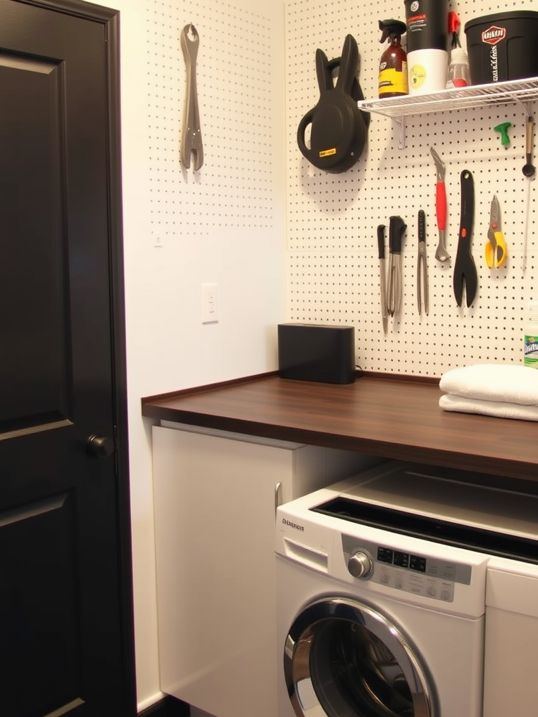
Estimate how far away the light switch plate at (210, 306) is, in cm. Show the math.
Opposite edges: (209, 283), (210, 323)
Actual span ≈ 12.7 cm
Apparent span = √((210 − 209)² + (323 − 283)²) = 40 px
Focal length ≈ 750 px
Depth = focal length × actual span ÷ apparent span = 750 × 12.7 ÷ 40 = 238.1 cm
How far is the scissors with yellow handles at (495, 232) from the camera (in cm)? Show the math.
Opposite edges: (496, 195), (496, 269)
Actual span ≈ 21.7 cm
Apparent span = 269 − 195 = 74 px
Depth = focal length × actual span ÷ apparent span = 750 × 21.7 ÷ 74 = 219.9 cm
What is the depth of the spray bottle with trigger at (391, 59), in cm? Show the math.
Opposite edges: (390, 19), (393, 96)
Actual span ≈ 23.2 cm
Apparent span = √((393 − 390)² + (96 − 19)²) = 77 px
Depth = focal length × actual span ÷ apparent span = 750 × 23.2 ÷ 77 = 226.0 cm
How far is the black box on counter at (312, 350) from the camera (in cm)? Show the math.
Opposite edges: (278, 354), (354, 354)
Actual span ≈ 25.3 cm
Apparent span = 354 − 278 = 76 px
Depth = focal length × actual span ÷ apparent span = 750 × 25.3 ÷ 76 = 249.7 cm
